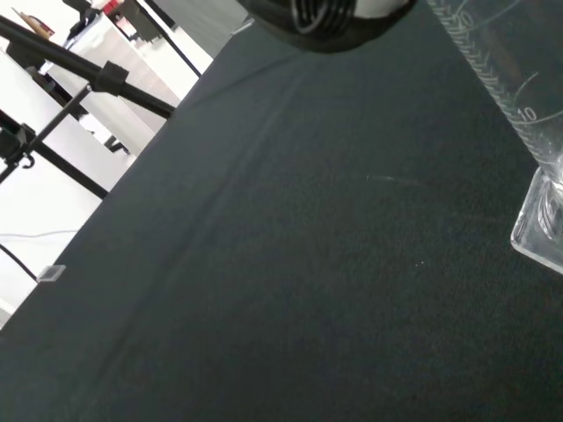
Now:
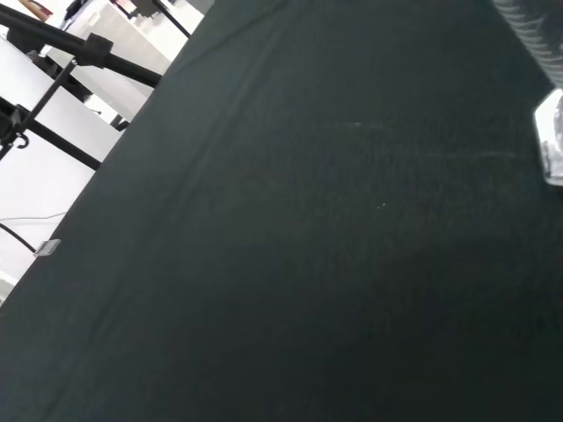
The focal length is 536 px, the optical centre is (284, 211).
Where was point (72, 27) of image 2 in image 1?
[75, 47]
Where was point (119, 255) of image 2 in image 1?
[132, 288]
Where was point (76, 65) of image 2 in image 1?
[90, 91]
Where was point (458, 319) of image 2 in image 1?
[509, 389]
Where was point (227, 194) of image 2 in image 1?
[250, 236]
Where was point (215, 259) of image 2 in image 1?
[240, 302]
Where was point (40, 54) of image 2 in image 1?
[39, 71]
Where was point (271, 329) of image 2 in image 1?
[304, 381]
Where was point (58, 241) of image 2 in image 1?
[63, 267]
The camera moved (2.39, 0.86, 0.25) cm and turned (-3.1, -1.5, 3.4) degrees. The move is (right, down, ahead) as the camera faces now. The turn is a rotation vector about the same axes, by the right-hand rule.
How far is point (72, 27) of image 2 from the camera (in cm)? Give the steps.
Same point in image 1: (75, 47)
Lens distortion: small
With the camera's turn undone = (75, 47) rotated by (3.1, 1.5, -3.4) degrees = (77, 29)
Disparity in x = 77 − 72 = 5 px, too small to triangulate
Depth ≈ 242.7 cm
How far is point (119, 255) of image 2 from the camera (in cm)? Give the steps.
Same point in image 1: (132, 288)
Lens distortion: small
With the camera's turn undone = (132, 288) rotated by (3.1, 1.5, -3.4) degrees = (152, 267)
Disparity in x = 152 − 119 = 33 px
Pixels from centre = 152 − 284 = -132 px
Depth = (focal length × move right − pixels from centre × move ahead) ÷ disparity = (536 × 2.39 − (-132) × 0.25) ÷ 33 = (1281.04 − (-33)) ÷ 33 = 1314.04 ÷ 33 = 39.8 cm
